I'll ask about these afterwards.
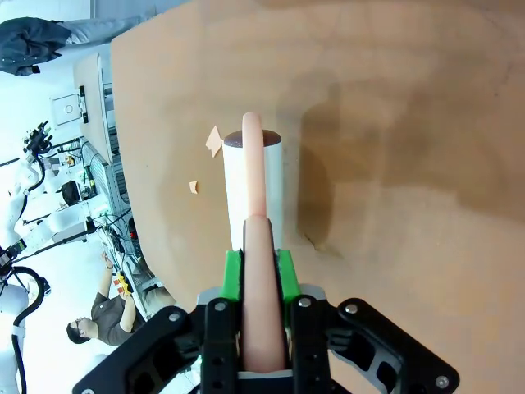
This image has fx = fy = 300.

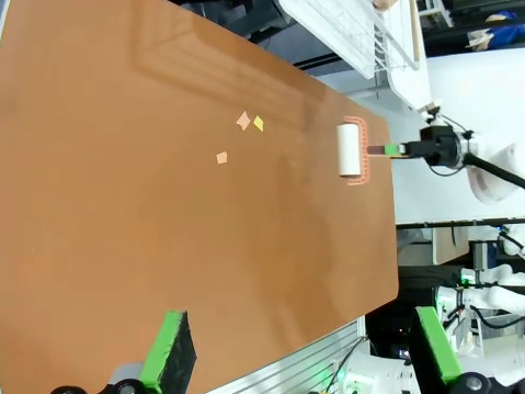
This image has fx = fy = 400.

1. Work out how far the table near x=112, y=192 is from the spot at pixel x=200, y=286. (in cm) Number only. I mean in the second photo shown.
18.5
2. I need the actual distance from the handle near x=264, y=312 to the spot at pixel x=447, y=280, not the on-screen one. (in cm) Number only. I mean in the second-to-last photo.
12.8
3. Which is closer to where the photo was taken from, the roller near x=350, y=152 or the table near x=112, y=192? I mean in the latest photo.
table
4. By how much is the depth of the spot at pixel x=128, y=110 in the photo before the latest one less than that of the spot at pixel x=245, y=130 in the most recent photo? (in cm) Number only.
12.5
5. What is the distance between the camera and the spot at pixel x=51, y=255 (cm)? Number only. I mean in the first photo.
295.2
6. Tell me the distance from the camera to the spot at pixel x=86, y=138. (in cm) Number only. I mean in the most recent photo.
42.6
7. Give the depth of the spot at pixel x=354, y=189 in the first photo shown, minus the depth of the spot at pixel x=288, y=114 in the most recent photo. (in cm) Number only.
-57.3
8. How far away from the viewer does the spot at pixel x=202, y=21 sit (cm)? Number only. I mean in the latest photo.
60.1
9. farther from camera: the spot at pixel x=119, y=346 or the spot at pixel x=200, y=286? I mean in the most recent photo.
spot at pixel x=200, y=286
